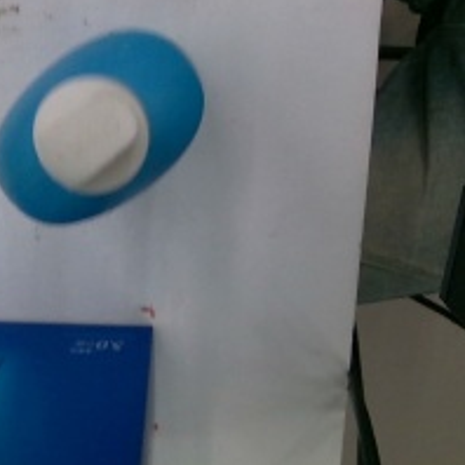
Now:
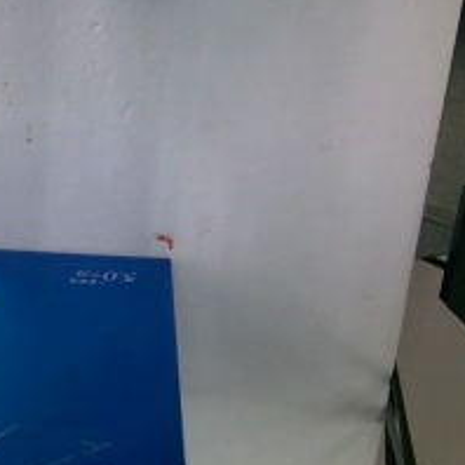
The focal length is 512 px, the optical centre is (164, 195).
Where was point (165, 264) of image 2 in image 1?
[148, 330]
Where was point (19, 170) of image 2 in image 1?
[31, 260]
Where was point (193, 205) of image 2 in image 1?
[168, 283]
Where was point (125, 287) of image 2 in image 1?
[113, 354]
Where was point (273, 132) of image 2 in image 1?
[228, 224]
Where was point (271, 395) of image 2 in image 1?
[243, 434]
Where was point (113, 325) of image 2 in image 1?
[100, 388]
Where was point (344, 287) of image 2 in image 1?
[296, 344]
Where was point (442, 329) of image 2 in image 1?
[451, 354]
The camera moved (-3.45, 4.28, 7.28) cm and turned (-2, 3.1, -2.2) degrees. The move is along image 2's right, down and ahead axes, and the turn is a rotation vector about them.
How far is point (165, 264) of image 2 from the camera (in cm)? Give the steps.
In image 1: (148, 330)
Lens distortion: small
Corrected for the turn = (148, 330) rotated by (2, -3.1, 2.2) degrees = (116, 310)
Parallax in x = 116 − 165 = -49 px
Pixels from centre = 116 − 164 = -48 px
Depth = (focal length × move right − pixels from centre × move ahead) ÷ parallax = (512 × (-3.45) − (-48) × 7.28) ÷ (-49) = (-1766.4 − (-349.44)) ÷ (-49) = -1416.96 ÷ (-49) = 28.9 cm
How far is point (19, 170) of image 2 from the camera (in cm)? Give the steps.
In image 1: (31, 260)
Lens distortion: small
Corrected for the turn = (31, 260) rotated by (2, -3.1, 2.2) degrees = (-1, 237)
Parallax in y = 237 − 170 = 67 px
Pixels from centre = 237 − 195 = 42 px
Depth = (focal length × move down − pixels from centre × move ahead) ÷ parallax = (512 × 4.28 − 42 × 7.28) ÷ 67 = (2191.36 − 305.76) ÷ 67 = 1885.6 ÷ 67 = 28.1 cm
